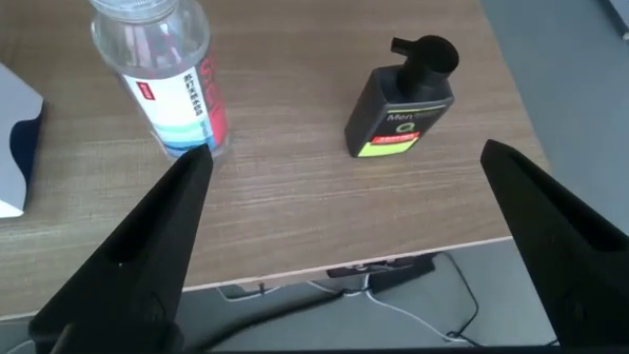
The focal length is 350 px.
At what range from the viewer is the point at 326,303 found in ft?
3.375

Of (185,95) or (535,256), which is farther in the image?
(185,95)

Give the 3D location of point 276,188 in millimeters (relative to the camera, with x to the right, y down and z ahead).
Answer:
(-35, 10, 320)

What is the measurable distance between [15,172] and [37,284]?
8.7 centimetres

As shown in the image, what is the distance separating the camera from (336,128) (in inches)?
13.81

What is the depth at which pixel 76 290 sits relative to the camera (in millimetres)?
66

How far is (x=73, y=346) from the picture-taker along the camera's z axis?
0.057 metres

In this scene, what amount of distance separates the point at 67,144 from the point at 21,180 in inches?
1.90

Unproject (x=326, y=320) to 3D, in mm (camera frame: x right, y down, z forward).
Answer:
(34, 421, 1015)

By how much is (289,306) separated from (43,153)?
32.63 inches

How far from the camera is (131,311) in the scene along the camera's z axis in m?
0.064

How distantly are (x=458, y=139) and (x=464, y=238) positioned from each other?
0.355 feet

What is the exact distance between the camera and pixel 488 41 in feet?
1.416

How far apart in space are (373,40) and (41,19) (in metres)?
0.346

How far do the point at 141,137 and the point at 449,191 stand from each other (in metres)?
0.302

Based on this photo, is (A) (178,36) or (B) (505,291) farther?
(B) (505,291)

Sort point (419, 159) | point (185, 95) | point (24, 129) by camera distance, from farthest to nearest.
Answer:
1. point (419, 159)
2. point (24, 129)
3. point (185, 95)

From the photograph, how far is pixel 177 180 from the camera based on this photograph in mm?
96

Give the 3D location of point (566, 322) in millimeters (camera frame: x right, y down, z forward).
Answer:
(59, 34, 80)

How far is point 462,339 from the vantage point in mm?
1068

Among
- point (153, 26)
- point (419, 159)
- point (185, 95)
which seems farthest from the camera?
point (419, 159)

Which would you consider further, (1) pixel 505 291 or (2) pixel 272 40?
(1) pixel 505 291

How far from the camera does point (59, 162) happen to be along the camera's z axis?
0.970 ft
